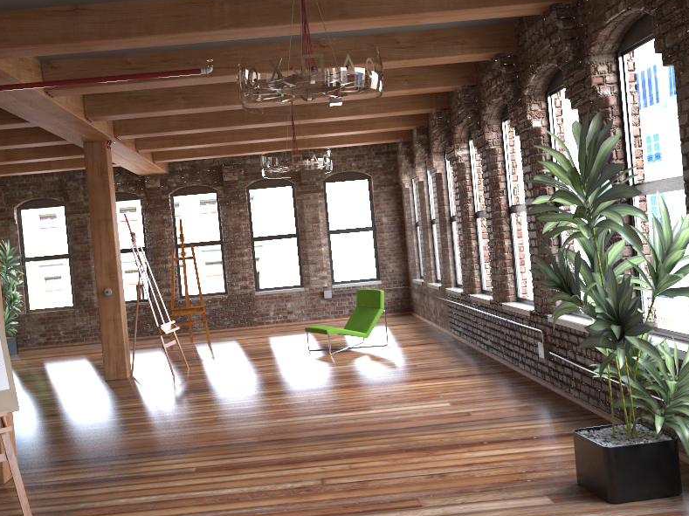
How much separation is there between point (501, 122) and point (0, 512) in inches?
245

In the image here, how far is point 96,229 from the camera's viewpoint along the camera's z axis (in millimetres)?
9792

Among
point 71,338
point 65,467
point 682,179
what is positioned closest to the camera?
point 682,179

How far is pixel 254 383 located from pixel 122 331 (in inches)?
86.2

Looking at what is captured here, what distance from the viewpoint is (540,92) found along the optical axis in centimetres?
710

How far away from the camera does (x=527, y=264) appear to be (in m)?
8.16

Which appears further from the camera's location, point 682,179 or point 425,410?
point 425,410

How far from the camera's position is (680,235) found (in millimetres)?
3966

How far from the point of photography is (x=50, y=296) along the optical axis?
14627 mm

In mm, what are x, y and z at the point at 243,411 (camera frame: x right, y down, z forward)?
(-960, 1455, 7299)

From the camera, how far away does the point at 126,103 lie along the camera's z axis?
27.4 ft

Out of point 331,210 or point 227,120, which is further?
point 331,210

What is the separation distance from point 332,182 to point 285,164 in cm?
685

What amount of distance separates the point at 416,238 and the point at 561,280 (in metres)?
10.2

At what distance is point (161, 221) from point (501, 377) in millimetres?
8593

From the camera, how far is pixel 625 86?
5608 mm

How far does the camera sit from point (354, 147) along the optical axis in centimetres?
1485

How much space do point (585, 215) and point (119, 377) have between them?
286 inches

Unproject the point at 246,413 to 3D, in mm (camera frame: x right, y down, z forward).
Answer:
(-916, 1453, 7208)

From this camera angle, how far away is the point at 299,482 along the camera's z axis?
500 centimetres

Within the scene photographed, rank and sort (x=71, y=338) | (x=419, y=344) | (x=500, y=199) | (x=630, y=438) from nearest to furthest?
(x=630, y=438), (x=500, y=199), (x=419, y=344), (x=71, y=338)

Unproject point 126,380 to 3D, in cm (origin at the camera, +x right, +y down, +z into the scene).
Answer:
(-278, 156, 975)

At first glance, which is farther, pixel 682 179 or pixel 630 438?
pixel 682 179
